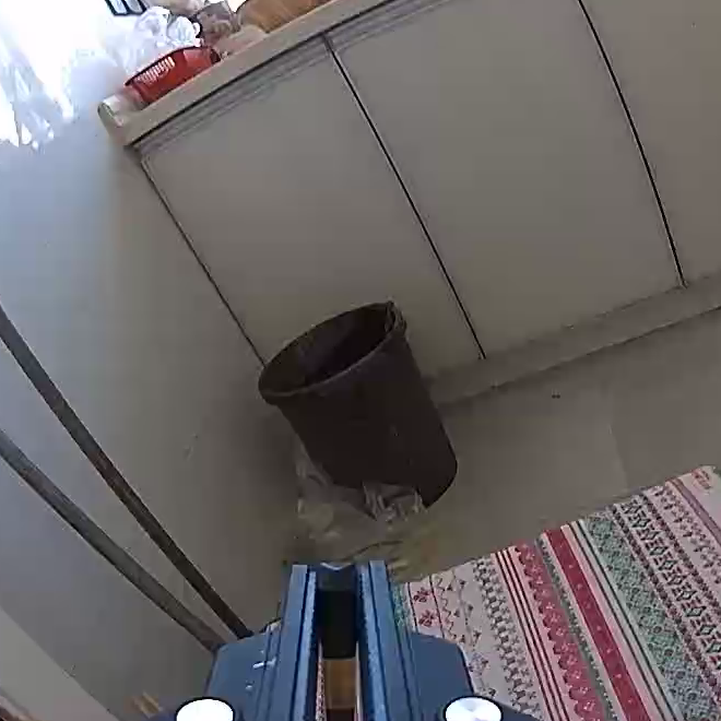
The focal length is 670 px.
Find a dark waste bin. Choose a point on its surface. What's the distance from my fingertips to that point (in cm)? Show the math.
Where the fingertips would meet: at (344, 608), depth ≈ 12.9 cm
Dark waste bin: at (347, 382), depth ≈ 97.1 cm
Ahead = object depth − fingertip depth = 97.1 − 12.9 = 84.2 cm
Right of the fingertips ≈ 1.2 cm
Down from the fingertips ≈ -9.4 cm
Straight-line distance = √(ahead² + right² + down²) = √(84.2² + 1.2² + (-9.4)²) = 84.7 cm
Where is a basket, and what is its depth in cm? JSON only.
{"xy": [177, 67], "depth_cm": 109.6}
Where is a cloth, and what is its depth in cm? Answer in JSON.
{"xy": [657, 624], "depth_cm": 42.2}
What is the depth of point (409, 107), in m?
0.997
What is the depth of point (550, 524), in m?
0.938
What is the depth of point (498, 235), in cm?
109.7
